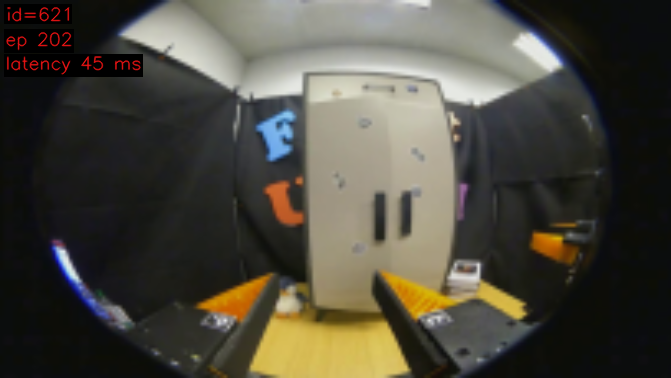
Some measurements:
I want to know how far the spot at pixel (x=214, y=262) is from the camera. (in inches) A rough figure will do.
Approximately 31 inches.

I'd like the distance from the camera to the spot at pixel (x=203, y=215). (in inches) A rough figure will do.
That's 30 inches.

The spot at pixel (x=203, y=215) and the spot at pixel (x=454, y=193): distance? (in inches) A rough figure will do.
About 42 inches, straight-line.

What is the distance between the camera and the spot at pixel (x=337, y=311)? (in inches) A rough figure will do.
Its depth is about 27 inches.

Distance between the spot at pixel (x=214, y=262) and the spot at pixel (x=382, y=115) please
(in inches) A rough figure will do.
Around 42 inches.

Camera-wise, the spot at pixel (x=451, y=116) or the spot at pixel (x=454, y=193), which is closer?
The spot at pixel (x=454, y=193) is closest.

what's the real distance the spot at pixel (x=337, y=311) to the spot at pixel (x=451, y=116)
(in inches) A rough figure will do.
Estimated: 60 inches.

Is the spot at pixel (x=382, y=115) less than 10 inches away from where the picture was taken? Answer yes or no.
no

